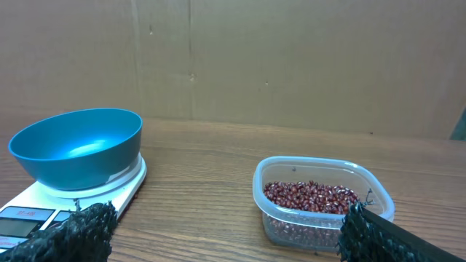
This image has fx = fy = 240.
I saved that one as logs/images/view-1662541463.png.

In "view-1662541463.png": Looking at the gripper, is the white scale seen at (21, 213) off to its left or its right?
Left, I think.
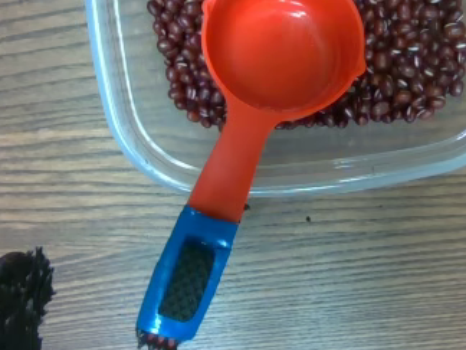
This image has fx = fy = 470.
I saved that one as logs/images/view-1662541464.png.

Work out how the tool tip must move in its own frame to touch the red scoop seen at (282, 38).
I'd say 0.1 centimetres right, 1.8 centimetres up and 11.3 centimetres forward.
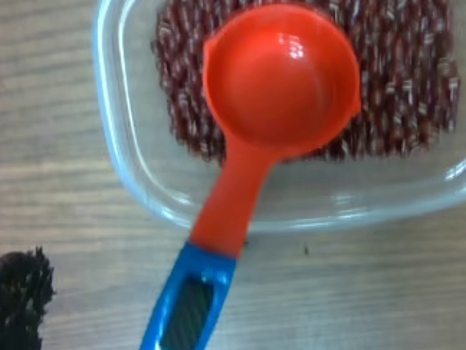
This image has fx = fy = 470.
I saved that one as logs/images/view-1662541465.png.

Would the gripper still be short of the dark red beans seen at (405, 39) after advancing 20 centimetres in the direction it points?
no
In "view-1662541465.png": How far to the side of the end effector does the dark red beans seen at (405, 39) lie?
Probably 5.5 centimetres right.
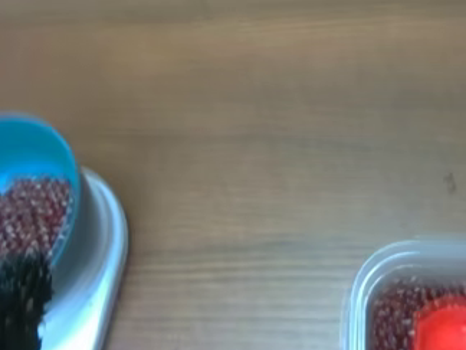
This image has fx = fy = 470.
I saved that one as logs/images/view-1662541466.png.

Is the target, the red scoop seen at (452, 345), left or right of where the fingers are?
Right for the red scoop seen at (452, 345).
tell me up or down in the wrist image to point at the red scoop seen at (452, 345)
Down in the wrist-cam view.
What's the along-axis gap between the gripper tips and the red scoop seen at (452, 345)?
Looks like 11.9 centimetres.
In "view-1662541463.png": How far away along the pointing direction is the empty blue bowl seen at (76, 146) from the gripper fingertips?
Roughly 28.1 centimetres ahead of the tips.
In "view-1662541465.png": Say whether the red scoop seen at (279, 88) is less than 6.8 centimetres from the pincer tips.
no
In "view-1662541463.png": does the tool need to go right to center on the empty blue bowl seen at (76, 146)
no
